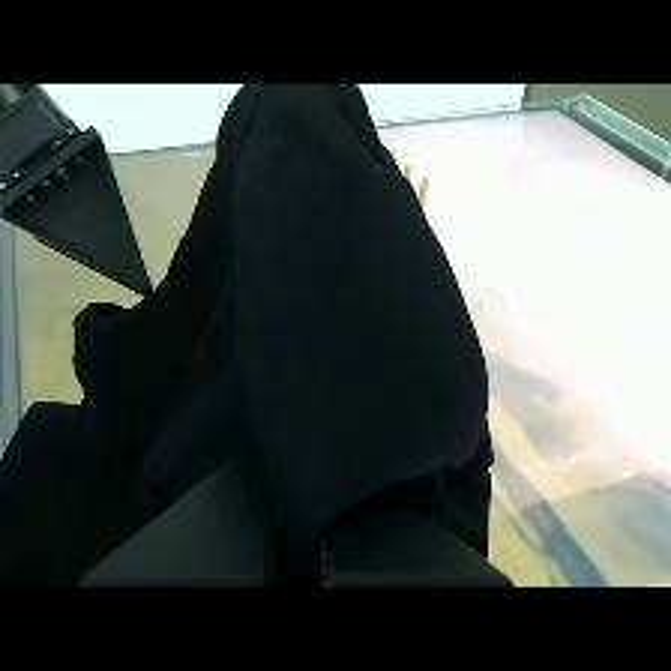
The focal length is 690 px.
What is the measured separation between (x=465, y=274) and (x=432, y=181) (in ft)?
0.767

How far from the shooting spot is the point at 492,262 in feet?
2.551

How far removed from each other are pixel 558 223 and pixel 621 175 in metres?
0.187

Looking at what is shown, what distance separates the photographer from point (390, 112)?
1103 millimetres

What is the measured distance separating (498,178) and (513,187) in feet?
0.103

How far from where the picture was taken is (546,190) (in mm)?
915

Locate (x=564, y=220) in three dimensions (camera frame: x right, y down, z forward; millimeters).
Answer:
(340, -188, 853)

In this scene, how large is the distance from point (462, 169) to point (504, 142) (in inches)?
5.11

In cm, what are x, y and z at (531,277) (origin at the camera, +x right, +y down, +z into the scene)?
(26.6, -10.4, 75.7)

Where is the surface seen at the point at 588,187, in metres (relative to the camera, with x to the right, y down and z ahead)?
(0.399, -0.247, 0.922)

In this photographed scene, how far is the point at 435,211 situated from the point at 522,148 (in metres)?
0.260

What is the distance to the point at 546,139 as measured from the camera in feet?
3.446

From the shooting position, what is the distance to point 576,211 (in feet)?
2.853

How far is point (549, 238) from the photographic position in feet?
2.684

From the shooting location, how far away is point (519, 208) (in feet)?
2.873

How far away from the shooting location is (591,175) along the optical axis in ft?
3.122

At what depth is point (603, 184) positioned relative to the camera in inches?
36.58

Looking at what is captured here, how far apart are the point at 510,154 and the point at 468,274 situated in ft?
1.156
